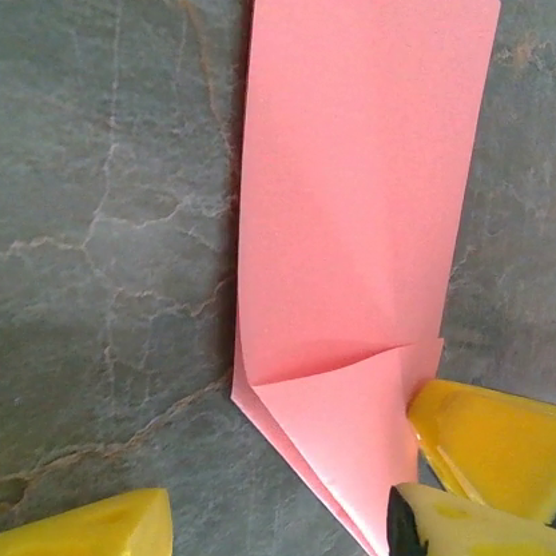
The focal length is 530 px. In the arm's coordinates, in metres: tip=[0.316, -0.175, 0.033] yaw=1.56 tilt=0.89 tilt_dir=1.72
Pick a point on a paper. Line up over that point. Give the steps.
Paper: at (364, 88)
Where the gripper would land: (197, 468)
Error right in the image ≈ 0.055 m
Error up in the image ≈ 0.074 m
Image right, in the arm's axes = (cos(yaw), sin(yaw)) = (cos(1.56), sin(1.56)) = (0.011, 1.000)
Image up, in the arm's axes = (-sin(yaw), cos(yaw)) = (-1.000, 0.011)
Move = error right · image right + error up · image up = 0.055 · (0.011, 1.000) + 0.074 · (-1.000, 0.011) = (-0.073, 0.056) m
Goal = tip + move = (0.316, -0.175) + (-0.073, 0.056) = (0.243, -0.119) m
Distance to move = √((-0.073)² + 0.056²) = 0.092 m
Lined up already (within 0.02 m)? 0.092 ≥ 0.02, so no
